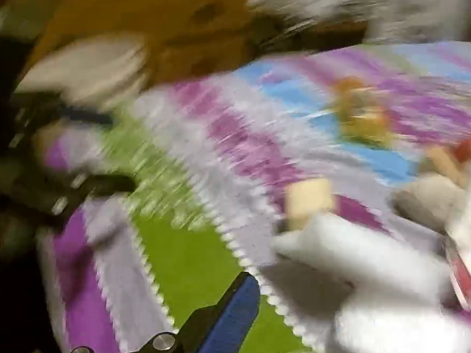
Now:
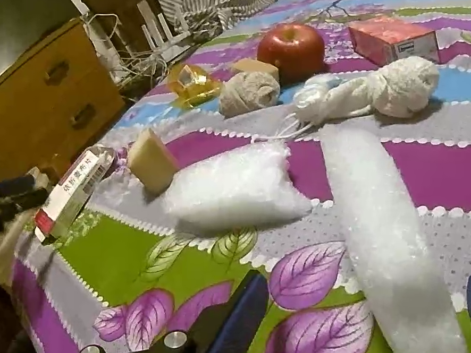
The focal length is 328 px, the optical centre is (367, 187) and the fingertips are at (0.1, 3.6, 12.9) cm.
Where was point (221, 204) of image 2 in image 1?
out of view
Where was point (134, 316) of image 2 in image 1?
out of view
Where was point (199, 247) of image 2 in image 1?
out of view
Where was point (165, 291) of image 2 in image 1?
out of view
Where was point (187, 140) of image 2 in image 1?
[351, 207]
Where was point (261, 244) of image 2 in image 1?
out of view
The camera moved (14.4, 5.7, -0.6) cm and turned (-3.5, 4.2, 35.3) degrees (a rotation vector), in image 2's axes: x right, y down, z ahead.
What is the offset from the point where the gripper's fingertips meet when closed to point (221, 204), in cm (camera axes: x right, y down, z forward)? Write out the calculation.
Match in image 1: out of view, so can't triangulate
Depth ≈ 17.0 cm
Right of the camera ≈ -8.1 cm
Down from the camera ≈ 0.9 cm
From the fingertips = (right, down, depth) − fingertips = (-8.1, 0.9, 17.0) − (0.1, 3.6, 12.9) = (-8.2, -2.7, 4.1) cm
Between the fingers? no
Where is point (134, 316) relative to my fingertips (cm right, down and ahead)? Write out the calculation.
Match in image 1: out of view, so can't triangulate
Depth ≈ 13.8 cm
Right of the camera ≈ -13.0 cm
Down from the camera ≈ 7.2 cm
From the fingertips = (right, down, depth) − fingertips = (-13.0, 7.2, 13.8) − (0.1, 3.6, 12.9) = (-13.1, 3.6, 0.9) cm
Between the fingers? no
